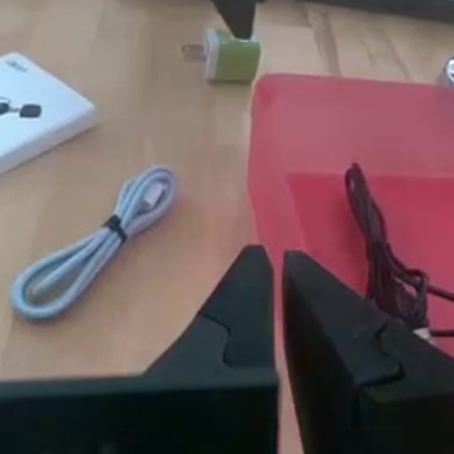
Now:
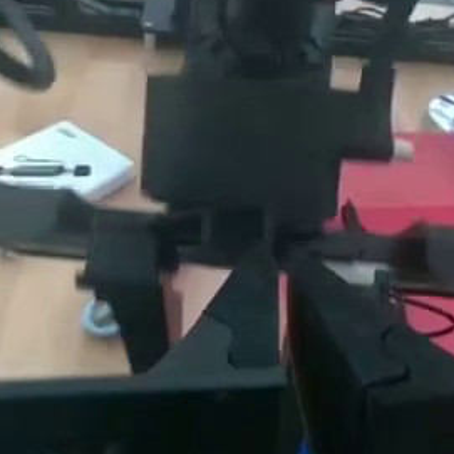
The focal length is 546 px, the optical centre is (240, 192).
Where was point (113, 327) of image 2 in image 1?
[51, 307]
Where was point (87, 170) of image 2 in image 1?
[37, 110]
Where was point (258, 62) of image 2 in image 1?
moved
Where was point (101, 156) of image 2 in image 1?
[56, 95]
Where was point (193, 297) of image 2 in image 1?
[158, 272]
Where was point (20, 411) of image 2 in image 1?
on the gripper
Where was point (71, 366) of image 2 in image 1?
out of view
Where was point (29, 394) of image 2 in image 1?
on the gripper
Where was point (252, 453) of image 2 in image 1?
on the gripper
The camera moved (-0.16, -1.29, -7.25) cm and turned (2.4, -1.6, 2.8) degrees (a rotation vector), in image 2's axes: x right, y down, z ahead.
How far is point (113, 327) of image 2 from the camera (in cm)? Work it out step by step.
Same point in image 1: (51, 307)
Lens distortion: small
Without the rotation = (51, 307) rotated by (-2.4, 1.6, -2.8) degrees = (72, 339)
Disparity in x = 72 - 113 = -41 px
Pixels from centre = 72 - 240 = -168 px
Depth = (focal length * move right - pixels from centre * move ahead) / disparity = (546 * (-0.16) - (-168) * (-7.25)) / (-41) = (-87.36 - 1218) / (-41) = -1305.36 / (-41) = 31.8 cm
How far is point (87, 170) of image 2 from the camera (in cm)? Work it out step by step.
Same point in image 1: (37, 110)
Lens distortion: small
Without the rotation = (37, 110) rotated by (-2.4, 1.6, -2.8) degrees = (52, 143)
Disparity in x = 52 - 87 = -35 px
Pixels from centre = 52 - 240 = -188 px
Depth = (focal length * move right - pixels from centre * move ahead) / disparity = (546 * (-0.16) - (-188) * (-7.25)) / (-35) = (-87.36 - 1363) / (-35) = -1450.36 / (-35) = 41.4 cm
